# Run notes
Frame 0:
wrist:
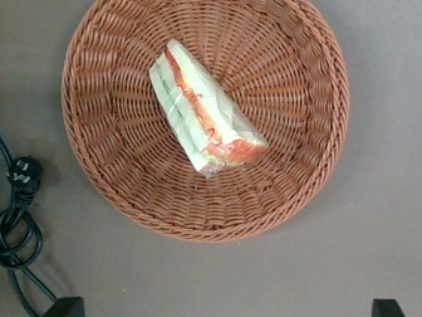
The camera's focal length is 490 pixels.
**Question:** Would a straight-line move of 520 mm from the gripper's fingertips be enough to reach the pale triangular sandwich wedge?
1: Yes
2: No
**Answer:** 1

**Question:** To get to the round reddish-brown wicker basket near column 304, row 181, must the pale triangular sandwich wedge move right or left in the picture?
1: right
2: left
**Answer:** 1

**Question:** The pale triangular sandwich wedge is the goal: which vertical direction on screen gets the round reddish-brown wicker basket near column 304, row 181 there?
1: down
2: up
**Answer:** 2

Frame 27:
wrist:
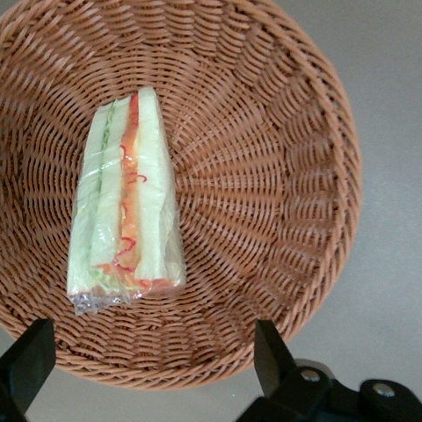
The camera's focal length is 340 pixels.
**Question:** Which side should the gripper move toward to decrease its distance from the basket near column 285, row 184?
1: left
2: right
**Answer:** 2

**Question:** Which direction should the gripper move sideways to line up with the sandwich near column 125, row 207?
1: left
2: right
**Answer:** 1

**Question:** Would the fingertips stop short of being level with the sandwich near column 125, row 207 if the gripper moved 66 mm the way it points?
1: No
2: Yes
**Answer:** 1

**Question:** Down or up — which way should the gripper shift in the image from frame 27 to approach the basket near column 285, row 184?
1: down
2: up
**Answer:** 2

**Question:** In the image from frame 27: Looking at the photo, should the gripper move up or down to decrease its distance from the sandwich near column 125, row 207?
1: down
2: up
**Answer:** 2

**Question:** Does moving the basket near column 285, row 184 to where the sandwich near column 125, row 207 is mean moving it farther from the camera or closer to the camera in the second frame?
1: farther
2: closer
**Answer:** 2

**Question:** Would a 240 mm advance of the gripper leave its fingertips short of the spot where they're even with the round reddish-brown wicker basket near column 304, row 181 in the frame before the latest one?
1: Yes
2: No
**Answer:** 1

